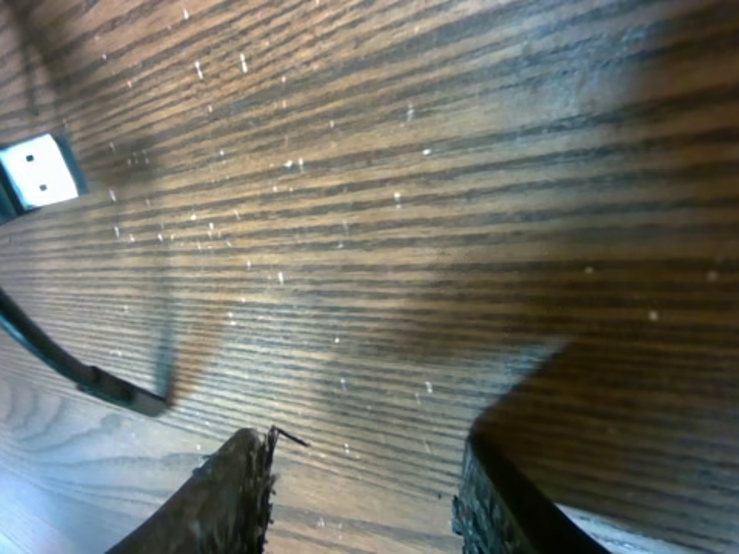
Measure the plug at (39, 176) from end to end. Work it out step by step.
Actual size ≈ 1.6 cm
Edges: (28, 141), (48, 204)
Size in the image = √((48 - 28)² + (204 - 141)²) = 66 px
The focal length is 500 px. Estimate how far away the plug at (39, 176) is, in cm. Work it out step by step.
Distance = focal length · actual size / size in the image = 500 · 1.6 / 66 = 12.1 cm
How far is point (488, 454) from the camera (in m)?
0.081
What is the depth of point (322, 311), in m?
0.105
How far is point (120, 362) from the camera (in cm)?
17.1
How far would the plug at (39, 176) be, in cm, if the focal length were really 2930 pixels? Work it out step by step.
Distance = focal length · actual size / size in the image = 2930 · 1.6 / 66 = 71.0 cm
